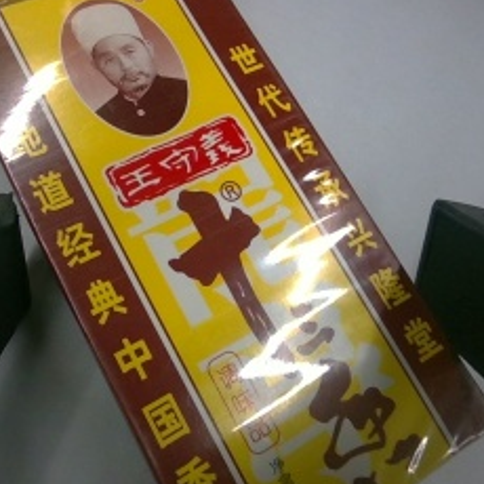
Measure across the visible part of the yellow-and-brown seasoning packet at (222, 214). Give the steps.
Physical size ~ 5.7 cm
Edges: (74, 308), (325, 151)
Size in pixels = sqrt((325 - 74)**2 + (308 - 151)**2) = 296 px
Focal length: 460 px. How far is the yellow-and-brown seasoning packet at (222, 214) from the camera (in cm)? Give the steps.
Depth = focal length * physical size / size in pixels = 460 * 5.7 / 296 = 8.9 cm
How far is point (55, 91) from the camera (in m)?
0.086
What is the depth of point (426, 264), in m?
0.090
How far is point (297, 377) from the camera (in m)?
0.078
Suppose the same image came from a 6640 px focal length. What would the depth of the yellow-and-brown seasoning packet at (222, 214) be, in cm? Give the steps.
Depth = focal length * physical size / size in pixels = 6640 * 5.7 / 296 = 127.9 cm
